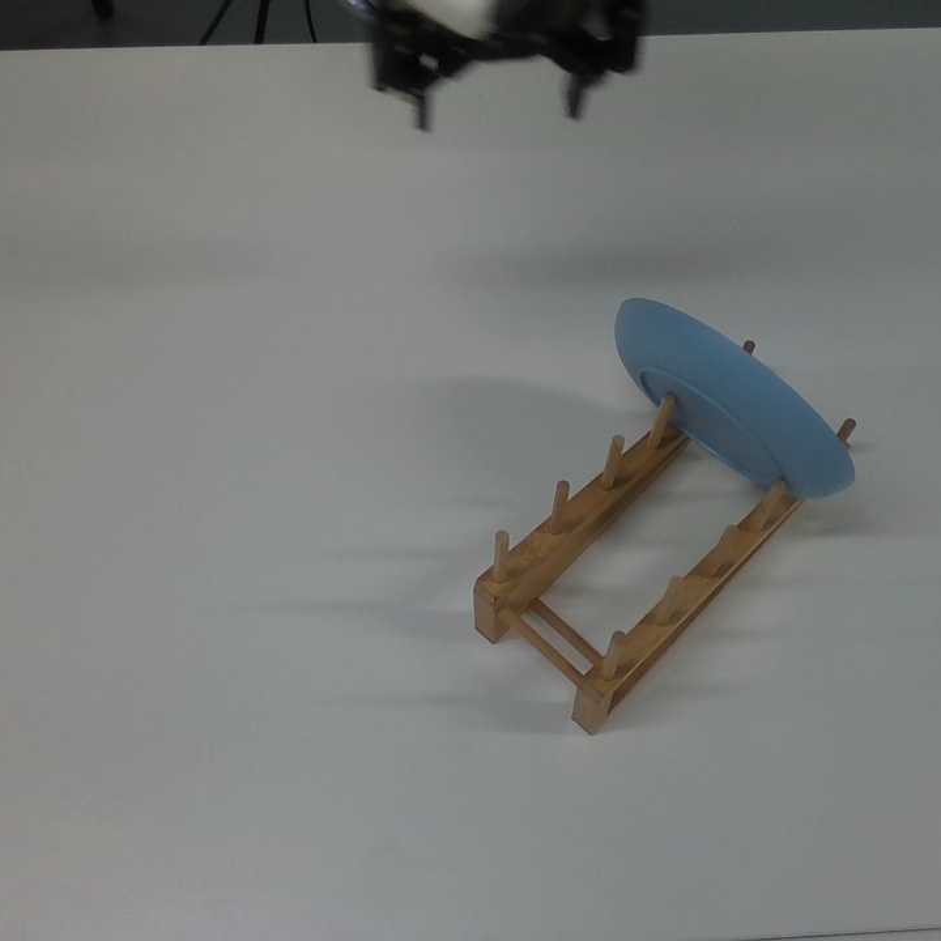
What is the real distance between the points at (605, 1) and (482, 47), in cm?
7.1
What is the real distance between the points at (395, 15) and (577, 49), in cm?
10.8
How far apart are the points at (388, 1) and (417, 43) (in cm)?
5.1
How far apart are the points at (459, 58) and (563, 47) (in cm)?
5.7
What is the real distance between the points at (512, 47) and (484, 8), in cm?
13.6
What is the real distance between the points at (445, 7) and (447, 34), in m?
0.118
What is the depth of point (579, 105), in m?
0.698
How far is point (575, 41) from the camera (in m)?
0.650
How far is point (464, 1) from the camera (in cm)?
49.9
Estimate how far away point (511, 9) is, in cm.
57.1
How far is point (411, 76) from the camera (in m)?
0.652
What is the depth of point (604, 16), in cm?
63.4
